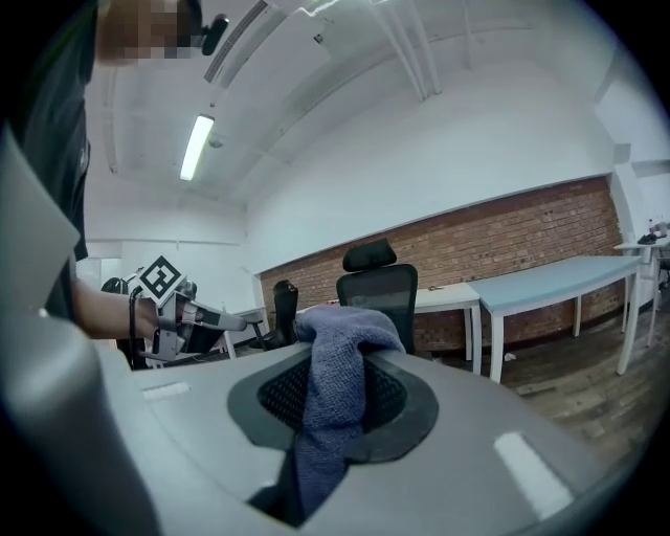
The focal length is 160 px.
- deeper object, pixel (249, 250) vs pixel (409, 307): pixel (249, 250)
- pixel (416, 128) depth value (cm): 121
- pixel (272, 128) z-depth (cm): 168
